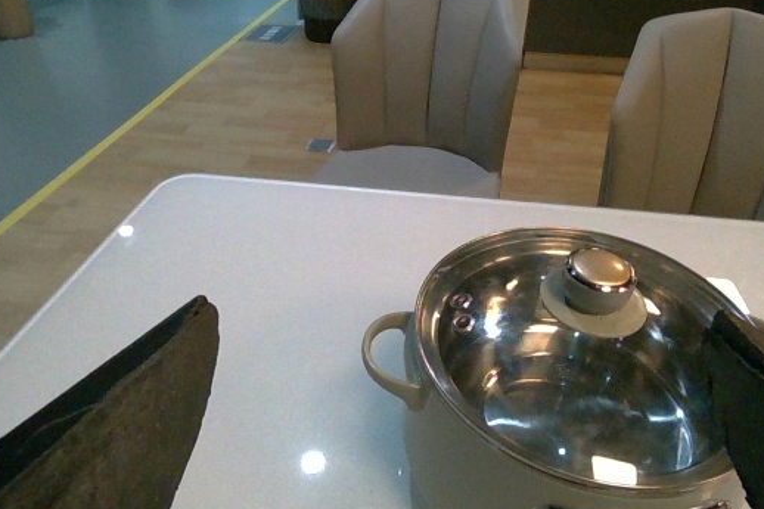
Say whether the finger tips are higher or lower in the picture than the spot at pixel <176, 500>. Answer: The finger tips are higher in the picture.
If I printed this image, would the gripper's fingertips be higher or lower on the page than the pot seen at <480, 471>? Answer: The gripper's fingertips are higher in the image.
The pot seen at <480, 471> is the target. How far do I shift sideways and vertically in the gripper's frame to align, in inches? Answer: It's 1.4 inches right and 9.3 inches down.
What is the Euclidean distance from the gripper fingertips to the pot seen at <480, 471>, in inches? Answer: It's 10.8 inches.
